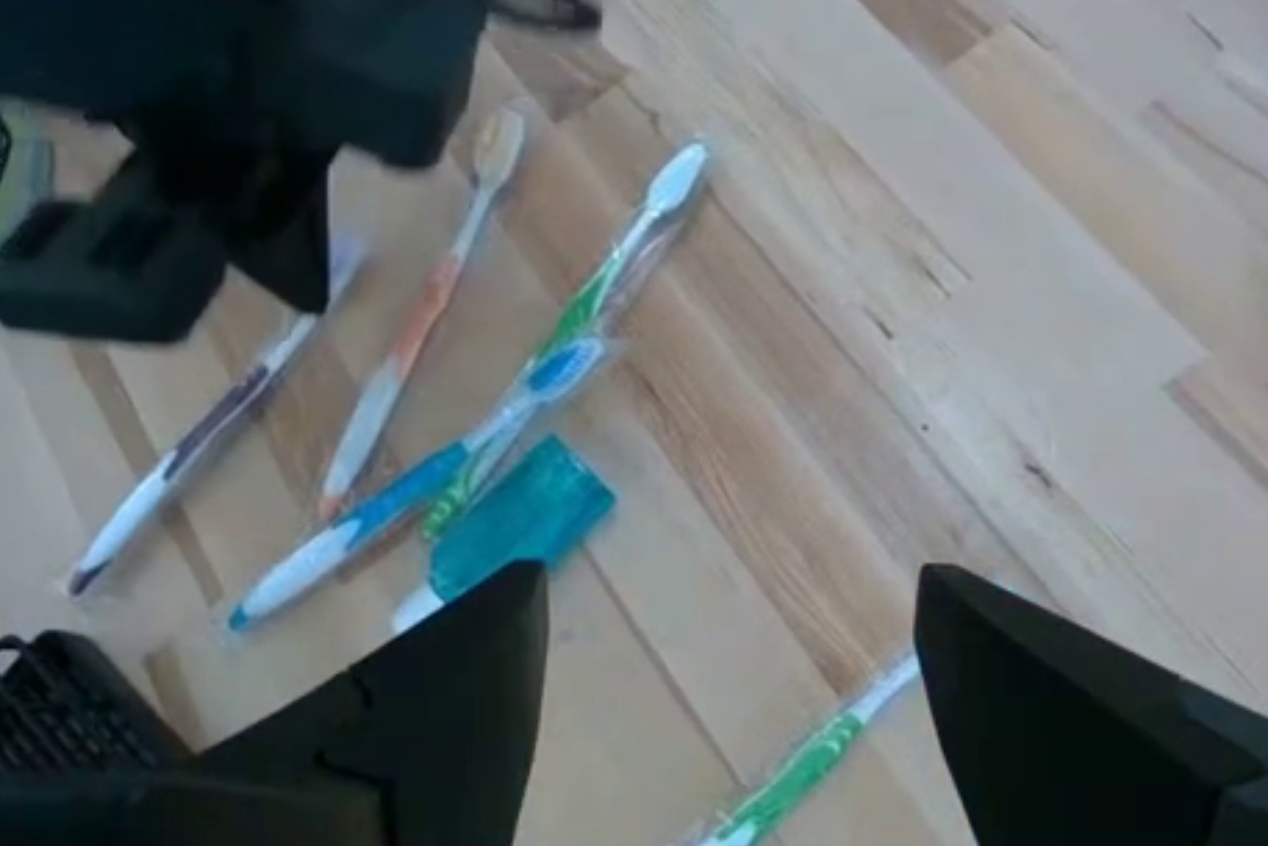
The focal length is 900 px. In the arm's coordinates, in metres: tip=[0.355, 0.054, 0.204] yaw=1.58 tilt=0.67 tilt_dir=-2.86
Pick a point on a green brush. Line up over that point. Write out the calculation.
Green brush: at (764, 791)
Spot straight below the gripper: (808, 665)
Gap right in the image: about -0.016 m
Gap up in the image: about -0.041 m
Image right, in the arm's axes = (cos(yaw), sin(yaw)) = (cos(1.58), sin(1.58)) = (-0.009, 1.000)
Image up, in the arm's axes = (-sin(yaw), cos(yaw)) = (-1.000, -0.009)
Move = gap right * image right + gap up * image up = -0.016 * (-0.009, 1.000) + (-0.041) * (-1.000, -0.009) = (0.041, -0.016) m
New position = tip + move = (0.355, 0.054) + (0.041, -0.016) = (0.396, 0.038) m
Distance to move = sqrt(0.041^2 + (-0.016)^2) = 0.044 m
Lined up to begin with (within 0.02 m)? 0.044 >= 0.02, so no
